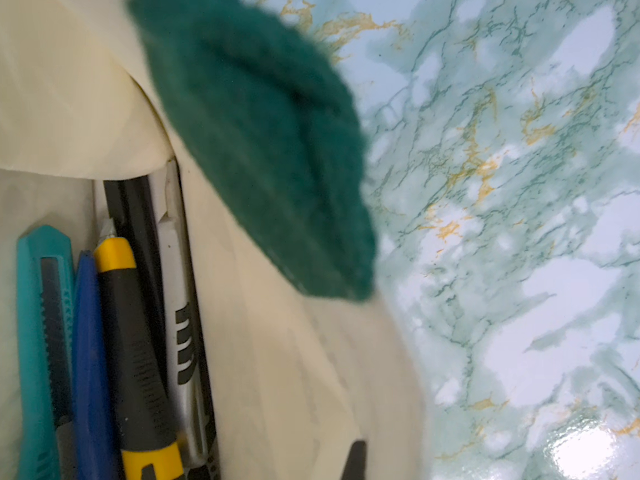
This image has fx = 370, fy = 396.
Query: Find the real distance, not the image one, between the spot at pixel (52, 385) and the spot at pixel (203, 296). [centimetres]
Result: Approximately 7.5 cm.
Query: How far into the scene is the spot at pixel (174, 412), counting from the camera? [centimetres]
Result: 18.8 cm, roughly.
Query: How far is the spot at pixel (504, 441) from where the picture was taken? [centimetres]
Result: Looks like 19.9 cm.
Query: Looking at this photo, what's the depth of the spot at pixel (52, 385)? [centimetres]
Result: Approximately 18.4 cm.
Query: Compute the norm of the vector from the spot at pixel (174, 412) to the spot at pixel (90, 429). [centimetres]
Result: Straight line: 3.6 cm.
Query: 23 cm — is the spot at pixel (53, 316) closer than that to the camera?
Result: yes
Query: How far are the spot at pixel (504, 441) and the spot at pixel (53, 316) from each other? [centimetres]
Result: Roughly 23.9 cm.
